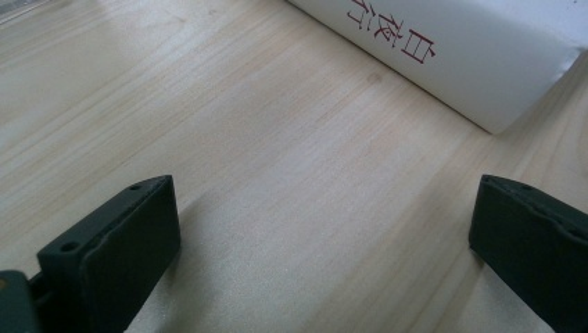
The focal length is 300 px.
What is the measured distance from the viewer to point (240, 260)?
0.306 ft

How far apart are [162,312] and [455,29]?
0.414 ft

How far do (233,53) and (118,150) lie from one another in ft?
0.205

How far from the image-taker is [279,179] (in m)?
0.106

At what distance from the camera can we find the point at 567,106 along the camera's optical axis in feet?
0.396

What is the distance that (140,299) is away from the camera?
0.218 feet

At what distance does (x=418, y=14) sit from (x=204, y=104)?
0.085 metres

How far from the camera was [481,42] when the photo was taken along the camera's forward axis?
95mm

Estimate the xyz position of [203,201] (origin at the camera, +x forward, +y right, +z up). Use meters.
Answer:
(0.102, -0.031, -0.012)

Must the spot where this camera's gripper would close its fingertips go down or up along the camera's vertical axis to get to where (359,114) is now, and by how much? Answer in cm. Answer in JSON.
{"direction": "up", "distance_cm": 2.8}

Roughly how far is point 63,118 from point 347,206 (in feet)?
0.375

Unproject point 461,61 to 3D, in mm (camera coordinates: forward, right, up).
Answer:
(102, 57, 36)

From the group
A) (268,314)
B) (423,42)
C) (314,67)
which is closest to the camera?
(268,314)

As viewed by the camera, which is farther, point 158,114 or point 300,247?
point 158,114

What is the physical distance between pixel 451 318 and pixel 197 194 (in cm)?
8.7

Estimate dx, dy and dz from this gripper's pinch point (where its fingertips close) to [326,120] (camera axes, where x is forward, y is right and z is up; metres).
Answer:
(0.004, 0.003, 0.026)

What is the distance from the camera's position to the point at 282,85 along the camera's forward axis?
0.410 feet

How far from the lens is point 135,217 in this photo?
6.6 centimetres

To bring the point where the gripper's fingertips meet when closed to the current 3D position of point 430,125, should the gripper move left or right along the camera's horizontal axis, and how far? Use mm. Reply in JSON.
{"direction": "right", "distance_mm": 43}

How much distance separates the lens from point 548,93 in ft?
0.406

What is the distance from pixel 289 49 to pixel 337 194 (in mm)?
72

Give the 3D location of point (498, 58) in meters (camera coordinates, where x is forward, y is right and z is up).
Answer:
(0.094, 0.064, 0.034)

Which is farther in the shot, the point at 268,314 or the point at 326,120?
the point at 326,120

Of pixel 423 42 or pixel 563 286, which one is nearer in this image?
pixel 563 286

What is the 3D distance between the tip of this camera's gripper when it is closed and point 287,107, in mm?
34

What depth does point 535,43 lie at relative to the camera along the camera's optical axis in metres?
0.086

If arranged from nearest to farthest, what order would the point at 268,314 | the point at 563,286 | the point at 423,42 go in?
the point at 563,286
the point at 268,314
the point at 423,42
